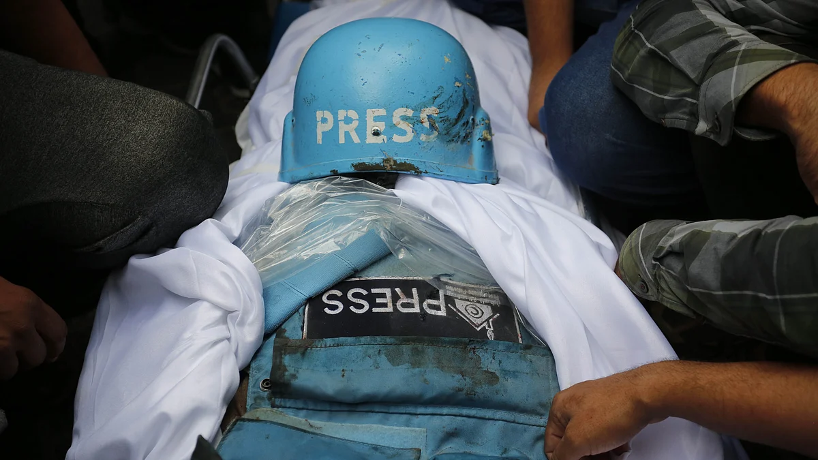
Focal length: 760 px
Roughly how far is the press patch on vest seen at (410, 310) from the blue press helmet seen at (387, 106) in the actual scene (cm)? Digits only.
25.4
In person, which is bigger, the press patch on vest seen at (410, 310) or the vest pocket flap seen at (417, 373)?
vest pocket flap
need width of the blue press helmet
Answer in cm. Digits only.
24.0
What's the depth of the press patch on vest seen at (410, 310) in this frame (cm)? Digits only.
83.8
